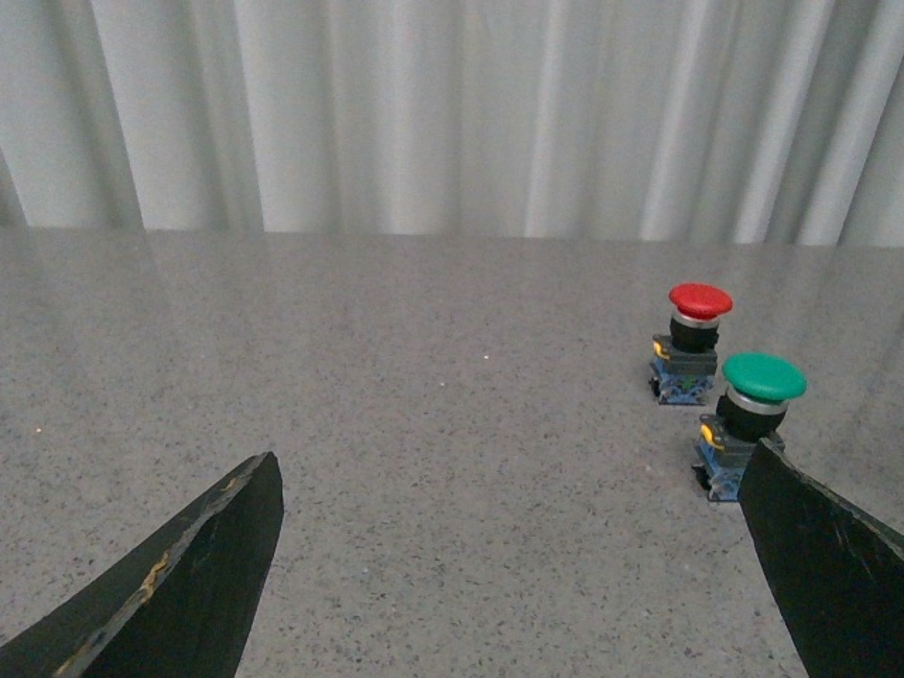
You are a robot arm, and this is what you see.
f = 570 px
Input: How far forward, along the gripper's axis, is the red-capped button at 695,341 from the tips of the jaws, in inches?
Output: 9.2 inches.
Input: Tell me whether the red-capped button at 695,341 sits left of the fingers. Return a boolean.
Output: False
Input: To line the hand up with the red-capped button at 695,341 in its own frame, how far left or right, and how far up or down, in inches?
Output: Right: 5.8 inches; down: 4.2 inches.
